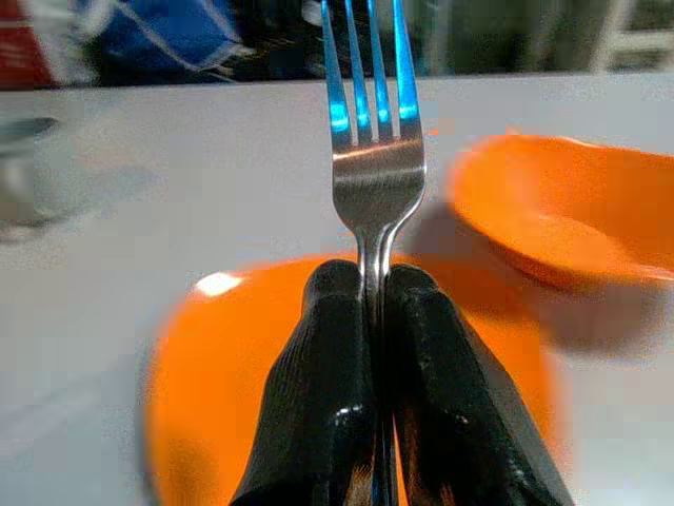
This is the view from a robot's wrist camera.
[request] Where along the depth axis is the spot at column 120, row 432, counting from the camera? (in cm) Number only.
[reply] 21
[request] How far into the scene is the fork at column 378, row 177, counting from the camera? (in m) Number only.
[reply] 0.11
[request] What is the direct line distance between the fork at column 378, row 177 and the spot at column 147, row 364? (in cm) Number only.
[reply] 20
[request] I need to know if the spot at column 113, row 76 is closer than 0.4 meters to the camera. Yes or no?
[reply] No
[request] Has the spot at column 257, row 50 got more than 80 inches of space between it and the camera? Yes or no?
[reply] No
